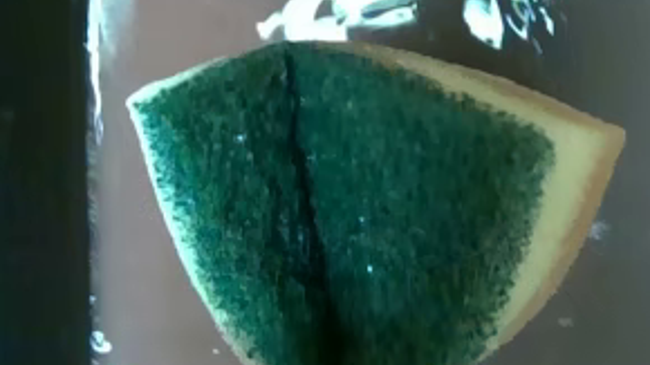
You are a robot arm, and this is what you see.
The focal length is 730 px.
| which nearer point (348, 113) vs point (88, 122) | point (348, 113) |
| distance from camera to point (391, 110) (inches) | 3.3 |
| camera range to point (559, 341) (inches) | 7.5 |
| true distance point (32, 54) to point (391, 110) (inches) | 4.9 |
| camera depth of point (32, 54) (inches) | 6.9 |
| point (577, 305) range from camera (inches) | 7.4 |
